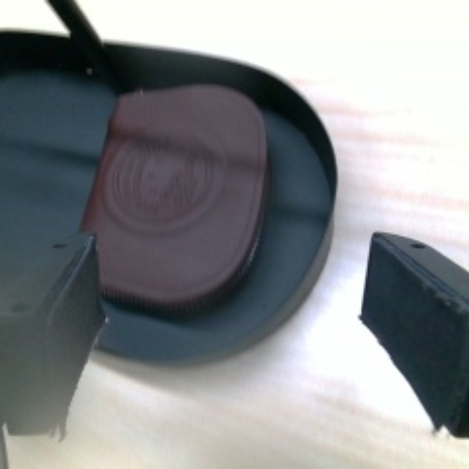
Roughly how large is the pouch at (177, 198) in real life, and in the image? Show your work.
Actual size ~ 10.8 cm
Endpoints: (151, 307), (204, 87)
Apparent size = sqrt((204 - 151)**2 + (307 - 87)**2) = 226 px
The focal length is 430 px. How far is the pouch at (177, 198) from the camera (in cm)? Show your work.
Depth = focal length * actual size / apparent size = 430 * 10.8 / 226 = 20.5 cm
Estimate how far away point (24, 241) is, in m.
0.239
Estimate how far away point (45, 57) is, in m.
0.281
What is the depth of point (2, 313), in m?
0.068
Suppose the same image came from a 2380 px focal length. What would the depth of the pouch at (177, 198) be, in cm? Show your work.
Depth = focal length * actual size / apparent size = 2380 * 10.8 / 226 = 113.7 cm
